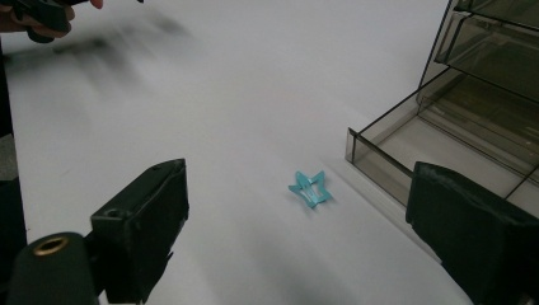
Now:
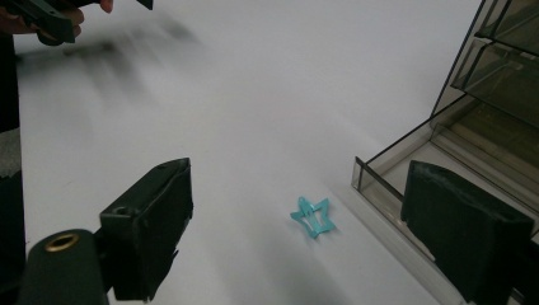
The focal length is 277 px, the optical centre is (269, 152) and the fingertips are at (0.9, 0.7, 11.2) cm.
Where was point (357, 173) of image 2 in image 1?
[350, 145]
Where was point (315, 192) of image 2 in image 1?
[310, 166]
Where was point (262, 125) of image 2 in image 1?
[256, 108]
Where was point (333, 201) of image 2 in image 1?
[329, 173]
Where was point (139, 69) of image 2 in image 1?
[132, 62]
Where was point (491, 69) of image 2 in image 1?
[471, 41]
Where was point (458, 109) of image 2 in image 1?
[443, 84]
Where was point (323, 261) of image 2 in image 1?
[322, 228]
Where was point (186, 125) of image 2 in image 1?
[182, 112]
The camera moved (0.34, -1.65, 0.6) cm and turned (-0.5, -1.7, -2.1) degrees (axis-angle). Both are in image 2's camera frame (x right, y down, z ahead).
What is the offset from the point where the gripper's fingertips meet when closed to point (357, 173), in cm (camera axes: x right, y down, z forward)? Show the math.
In image 1: (350, 145)
Lens distortion: small
Corrected for the turn = (350, 145) rotated by (0.5, 1.7, 2.1) degrees = (359, 146)
Shift in y = 146 - 173 = -27 px
Pixels from centre = 146 - 152 = -6 px
Depth = (focal length · move down - pixels from centre · move ahead) / shift = (277 · (-1.65) - (-6) · 0.6) / (-27) = (-457.05 - (-3.6)) / (-27) = -453.45 / (-27) = 16.8 cm
Right of the camera = (x - centre x) · depth / focal length = (357 - 269) · 16.8 / 277 = 5.3 cm
Down from the camera = (y - centre y) · depth / focal length = (173 - 152) · 16.8 / 277 = 1.3 cm
Offset = (right, down, depth) - fingertips = (5.3, 1.3, 16.8) - (0.9, 0.7, 11.2) = (4.4, 0.6, 5.6) cm
Between the fingers? no
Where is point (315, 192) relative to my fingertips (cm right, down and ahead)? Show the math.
In image 1: (310, 166)
Lens distortion: small
Corrected for the turn = (310, 166) rotated by (0.5, 1.7, 2.1) degrees = (318, 165)
Shift in y = 165 - 192 = -27 px
Pixels from centre = 165 - 152 = 13 px
Depth = (focal length · move down - pixels from centre · move ahead) / shift = (277 · (-1.65) - 13 · 0.6) / (-27) = (-457.05 - 7.8) / (-27) = -464.85 / (-27) = 17.2 cm
Right of the camera = (x - centre x) · depth / focal length = (315 - 269) · 17.2 / 277 = 2.9 cm
Down from the camera = (y - centre y) · depth / focal length = (192 - 152) · 17.2 / 277 = 2.5 cm
Offset = (right, down, depth) - fingertips = (2.9, 2.5, 17.2) - (0.9, 0.7, 11.2) = (2.0, 1.8, 6.0) cm
Between the fingers? no
